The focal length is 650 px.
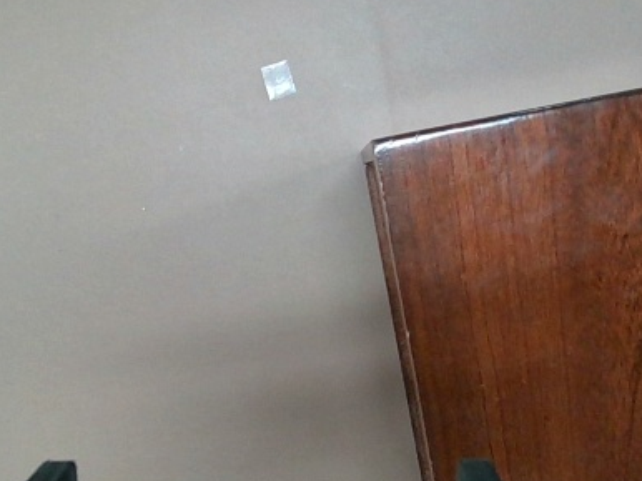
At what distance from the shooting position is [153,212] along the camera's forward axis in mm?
579

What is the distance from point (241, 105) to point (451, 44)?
19.0 centimetres

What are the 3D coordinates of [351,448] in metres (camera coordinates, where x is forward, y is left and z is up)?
(0.597, -0.028, -0.193)

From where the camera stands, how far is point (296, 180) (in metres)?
0.574

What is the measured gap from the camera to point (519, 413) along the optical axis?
1.239 ft

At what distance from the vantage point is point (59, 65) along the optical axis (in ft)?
1.858

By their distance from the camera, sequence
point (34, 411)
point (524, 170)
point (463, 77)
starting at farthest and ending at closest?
1. point (34, 411)
2. point (463, 77)
3. point (524, 170)

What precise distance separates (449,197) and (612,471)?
190 mm

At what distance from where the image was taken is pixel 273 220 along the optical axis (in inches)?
22.73

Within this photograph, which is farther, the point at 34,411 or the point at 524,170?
the point at 34,411

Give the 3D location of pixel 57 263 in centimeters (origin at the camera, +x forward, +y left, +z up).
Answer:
(58.5, 24.2, -2.1)

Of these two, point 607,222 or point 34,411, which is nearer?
point 607,222

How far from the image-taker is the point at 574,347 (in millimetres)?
373

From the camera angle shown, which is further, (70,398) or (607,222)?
(70,398)

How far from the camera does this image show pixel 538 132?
14.21 inches

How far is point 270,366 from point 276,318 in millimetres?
46

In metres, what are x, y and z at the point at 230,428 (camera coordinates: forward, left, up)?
(0.597, 0.085, -0.175)

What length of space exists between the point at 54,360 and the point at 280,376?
0.212m

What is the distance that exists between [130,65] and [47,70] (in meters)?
0.075

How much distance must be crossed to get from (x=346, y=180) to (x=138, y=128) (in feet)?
0.626

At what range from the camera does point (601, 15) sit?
1.822 ft

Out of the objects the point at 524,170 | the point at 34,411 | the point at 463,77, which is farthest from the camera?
the point at 34,411

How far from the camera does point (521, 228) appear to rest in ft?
1.203
